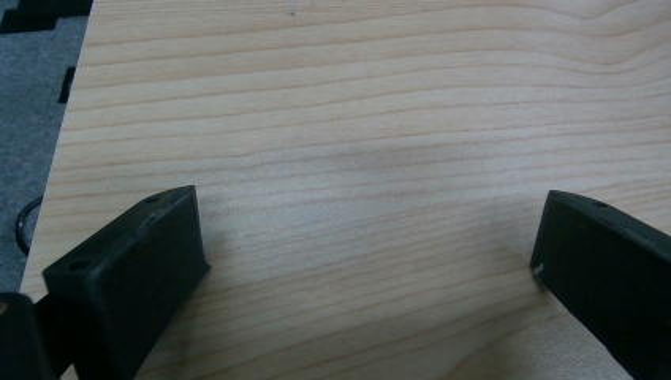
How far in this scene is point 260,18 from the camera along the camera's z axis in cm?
13.7

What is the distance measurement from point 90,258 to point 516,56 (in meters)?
0.145

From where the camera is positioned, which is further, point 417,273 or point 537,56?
point 537,56

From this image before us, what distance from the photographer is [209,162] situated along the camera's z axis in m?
0.110

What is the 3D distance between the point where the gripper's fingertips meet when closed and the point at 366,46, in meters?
0.065

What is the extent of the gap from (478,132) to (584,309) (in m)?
0.062

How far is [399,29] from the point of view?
13.5cm

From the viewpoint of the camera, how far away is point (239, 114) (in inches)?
4.62

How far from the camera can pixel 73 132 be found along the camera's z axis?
11.4 cm

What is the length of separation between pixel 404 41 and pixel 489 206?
71 mm

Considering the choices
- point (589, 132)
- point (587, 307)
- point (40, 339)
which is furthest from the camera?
point (589, 132)

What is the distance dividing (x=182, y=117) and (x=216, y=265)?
0.175 ft

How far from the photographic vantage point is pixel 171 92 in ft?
0.398

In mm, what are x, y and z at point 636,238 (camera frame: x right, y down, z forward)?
(55, 9, 63)

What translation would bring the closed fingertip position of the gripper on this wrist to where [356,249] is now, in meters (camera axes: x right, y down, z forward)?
(-0.004, 0.009, -0.015)

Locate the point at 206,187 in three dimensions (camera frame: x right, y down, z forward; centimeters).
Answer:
(-4.0, -0.1, 10.6)

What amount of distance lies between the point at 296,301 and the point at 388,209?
0.122 ft

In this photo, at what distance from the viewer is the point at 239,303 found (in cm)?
9.2

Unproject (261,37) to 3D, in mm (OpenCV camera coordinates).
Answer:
(-29, -59, 133)

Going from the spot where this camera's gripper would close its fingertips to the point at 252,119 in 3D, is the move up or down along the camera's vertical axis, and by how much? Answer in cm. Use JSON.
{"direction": "up", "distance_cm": 3.1}

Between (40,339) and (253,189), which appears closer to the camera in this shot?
(40,339)

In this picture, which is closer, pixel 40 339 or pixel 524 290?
pixel 40 339

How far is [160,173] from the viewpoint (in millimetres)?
108

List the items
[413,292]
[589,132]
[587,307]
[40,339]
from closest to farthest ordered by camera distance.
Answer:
[40,339] < [587,307] < [413,292] < [589,132]

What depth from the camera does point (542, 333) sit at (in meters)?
0.089

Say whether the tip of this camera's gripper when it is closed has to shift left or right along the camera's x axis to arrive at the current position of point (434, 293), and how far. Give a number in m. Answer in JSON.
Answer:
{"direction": "right", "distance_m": 0.017}

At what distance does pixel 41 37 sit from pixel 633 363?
145.6cm
